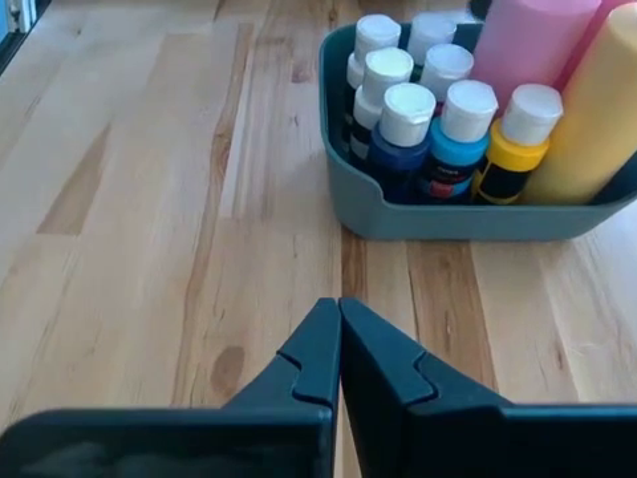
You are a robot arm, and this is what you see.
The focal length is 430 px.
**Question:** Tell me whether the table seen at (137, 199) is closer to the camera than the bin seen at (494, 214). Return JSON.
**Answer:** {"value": false}

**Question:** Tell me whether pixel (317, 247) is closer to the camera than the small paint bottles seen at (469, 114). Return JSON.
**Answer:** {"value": false}

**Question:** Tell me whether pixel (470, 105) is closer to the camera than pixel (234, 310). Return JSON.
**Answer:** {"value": true}

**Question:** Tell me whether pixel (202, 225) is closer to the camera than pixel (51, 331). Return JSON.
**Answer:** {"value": false}

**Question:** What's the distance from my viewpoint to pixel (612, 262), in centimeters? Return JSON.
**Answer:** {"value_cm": 29.4}

